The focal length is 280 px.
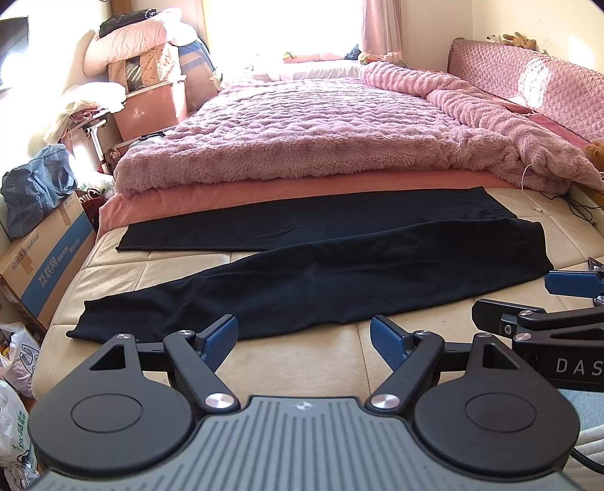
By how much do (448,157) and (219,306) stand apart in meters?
0.696

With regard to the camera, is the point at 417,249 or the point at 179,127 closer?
the point at 417,249

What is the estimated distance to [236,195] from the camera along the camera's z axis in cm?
66.8

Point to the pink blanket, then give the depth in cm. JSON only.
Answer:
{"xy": [321, 128], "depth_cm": 70.7}

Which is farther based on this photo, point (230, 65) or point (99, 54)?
point (230, 65)

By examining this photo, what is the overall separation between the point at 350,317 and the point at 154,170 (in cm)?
61.3

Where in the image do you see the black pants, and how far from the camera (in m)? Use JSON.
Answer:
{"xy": [339, 263], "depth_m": 0.464}

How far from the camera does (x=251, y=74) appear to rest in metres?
1.911

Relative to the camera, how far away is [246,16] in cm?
172.9

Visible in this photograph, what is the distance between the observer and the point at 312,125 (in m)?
0.806

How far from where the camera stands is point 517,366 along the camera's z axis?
63 millimetres

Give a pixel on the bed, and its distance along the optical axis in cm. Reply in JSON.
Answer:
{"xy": [287, 362], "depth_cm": 34.8}

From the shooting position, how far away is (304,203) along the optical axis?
63.0 cm

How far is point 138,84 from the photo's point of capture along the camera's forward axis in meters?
1.431

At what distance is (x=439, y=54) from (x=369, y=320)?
267.5 cm

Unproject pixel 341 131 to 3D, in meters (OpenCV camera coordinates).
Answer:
(0.105, -0.322, 0.695)

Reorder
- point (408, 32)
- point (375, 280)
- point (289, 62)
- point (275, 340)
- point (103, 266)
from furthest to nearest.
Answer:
point (289, 62) → point (408, 32) → point (103, 266) → point (375, 280) → point (275, 340)

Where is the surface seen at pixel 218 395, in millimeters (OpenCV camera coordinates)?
(-21, 36, 62)

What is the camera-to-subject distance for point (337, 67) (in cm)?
196.8

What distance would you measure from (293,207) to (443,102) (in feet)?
3.513
